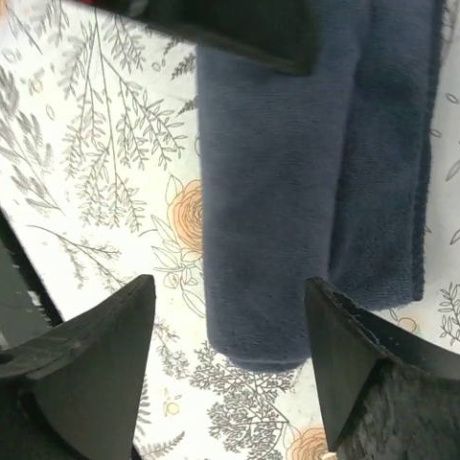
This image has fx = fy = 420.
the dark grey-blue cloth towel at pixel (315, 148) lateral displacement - right 3 cm
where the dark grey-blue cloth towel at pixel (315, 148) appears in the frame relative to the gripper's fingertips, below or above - above
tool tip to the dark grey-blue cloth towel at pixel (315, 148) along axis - 4 cm
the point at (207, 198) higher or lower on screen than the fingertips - higher
